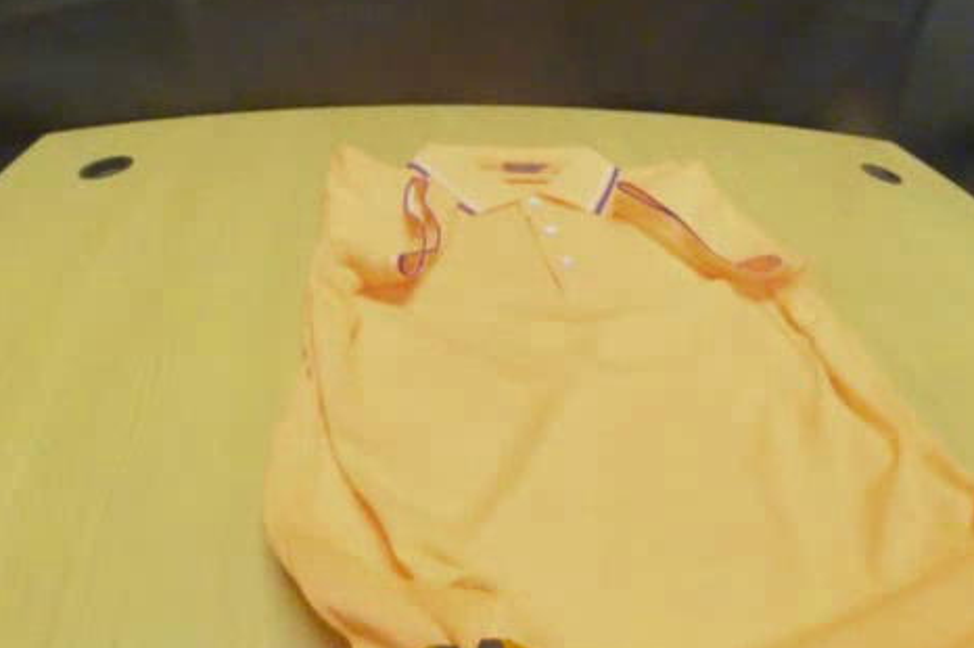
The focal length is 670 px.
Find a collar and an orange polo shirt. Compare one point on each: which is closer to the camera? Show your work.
Collar: at (496, 174), depth ≈ 56.7 cm
Orange polo shirt: at (607, 467), depth ≈ 31.5 cm
Comparison: 31.5 < 56.7
Closer: orange polo shirt
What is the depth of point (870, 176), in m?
0.676
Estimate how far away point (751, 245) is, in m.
0.458
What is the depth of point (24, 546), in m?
0.256
